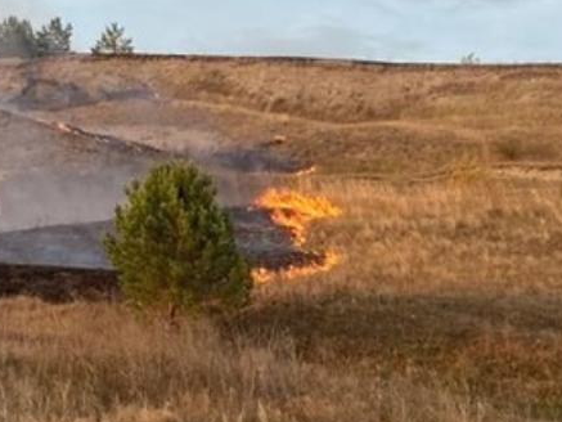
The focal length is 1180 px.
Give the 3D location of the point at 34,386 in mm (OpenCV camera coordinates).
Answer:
(-2553, 1824, 12066)

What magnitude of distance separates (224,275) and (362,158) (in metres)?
29.9

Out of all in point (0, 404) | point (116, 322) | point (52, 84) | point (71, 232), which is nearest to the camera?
point (0, 404)

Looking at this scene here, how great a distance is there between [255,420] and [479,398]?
406 centimetres

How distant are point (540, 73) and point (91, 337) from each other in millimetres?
50637

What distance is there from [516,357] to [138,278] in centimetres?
537

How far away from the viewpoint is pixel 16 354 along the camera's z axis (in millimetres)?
13424

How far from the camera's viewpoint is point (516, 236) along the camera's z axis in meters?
27.1

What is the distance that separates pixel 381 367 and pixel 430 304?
417 cm

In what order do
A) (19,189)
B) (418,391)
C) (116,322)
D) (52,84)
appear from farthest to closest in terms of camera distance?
(52,84)
(19,189)
(116,322)
(418,391)

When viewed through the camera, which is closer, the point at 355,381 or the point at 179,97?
the point at 355,381

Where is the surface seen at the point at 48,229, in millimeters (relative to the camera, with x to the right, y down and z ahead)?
(-5223, 424, 26177)

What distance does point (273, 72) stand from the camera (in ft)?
209

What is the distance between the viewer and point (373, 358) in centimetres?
1664

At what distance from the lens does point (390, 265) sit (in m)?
23.6

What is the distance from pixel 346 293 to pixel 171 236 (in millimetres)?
4674

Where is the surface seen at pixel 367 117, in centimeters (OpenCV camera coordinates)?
(417, -461, 5940)

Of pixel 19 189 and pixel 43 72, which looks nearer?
pixel 19 189

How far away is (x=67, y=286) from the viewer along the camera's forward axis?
1992 cm

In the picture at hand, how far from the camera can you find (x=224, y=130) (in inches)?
2038

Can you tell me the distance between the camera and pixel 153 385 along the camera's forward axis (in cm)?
1301

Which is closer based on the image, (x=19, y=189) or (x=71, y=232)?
(x=71, y=232)

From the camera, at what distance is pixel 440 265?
23.8 metres
